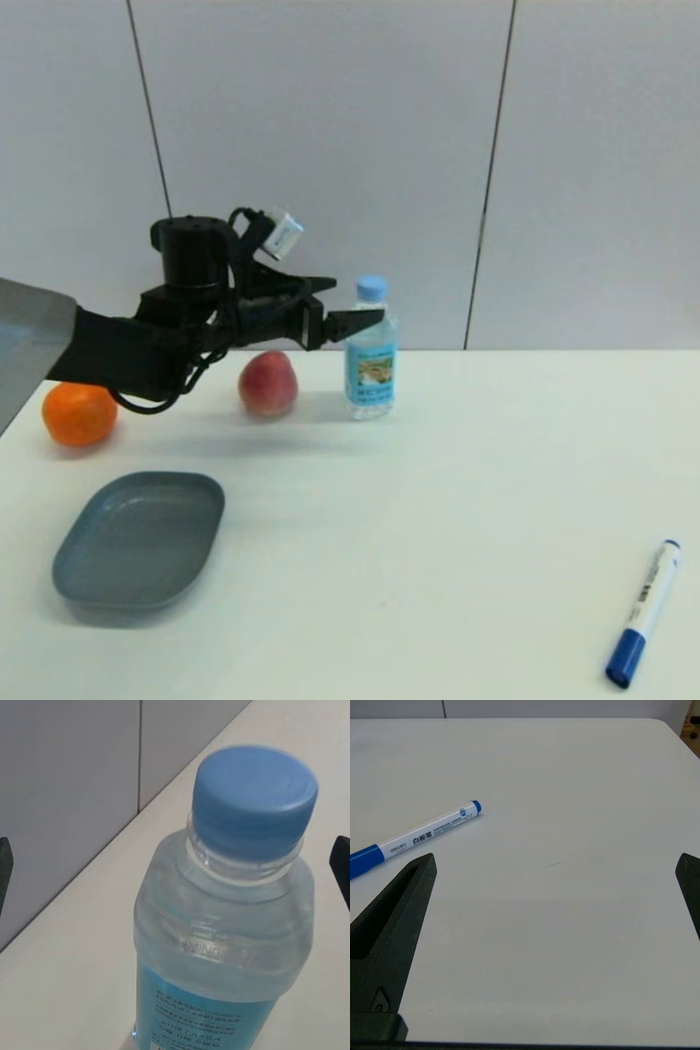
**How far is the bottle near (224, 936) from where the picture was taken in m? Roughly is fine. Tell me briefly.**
It's about 0.14 m away.

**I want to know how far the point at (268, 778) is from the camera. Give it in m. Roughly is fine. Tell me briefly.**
It's 0.12 m away.

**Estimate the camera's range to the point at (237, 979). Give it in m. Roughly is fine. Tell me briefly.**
Around 0.14 m.

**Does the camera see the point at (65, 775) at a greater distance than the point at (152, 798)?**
no

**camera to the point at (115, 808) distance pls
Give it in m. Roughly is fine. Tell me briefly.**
It's roughly 0.34 m from the lens.

